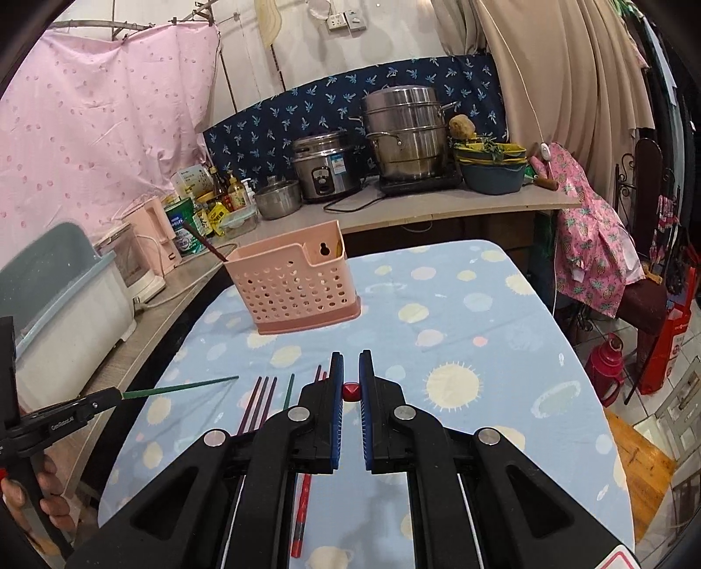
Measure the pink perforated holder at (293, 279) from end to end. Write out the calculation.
Real span ≈ 16.0 cm
Edge pixels: (279, 235), (305, 329)
Span in pixels = √((305 - 279)² + (329 - 235)²) = 98 px
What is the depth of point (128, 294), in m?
0.452
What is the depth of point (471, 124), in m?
0.788
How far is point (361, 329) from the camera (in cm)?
40.7
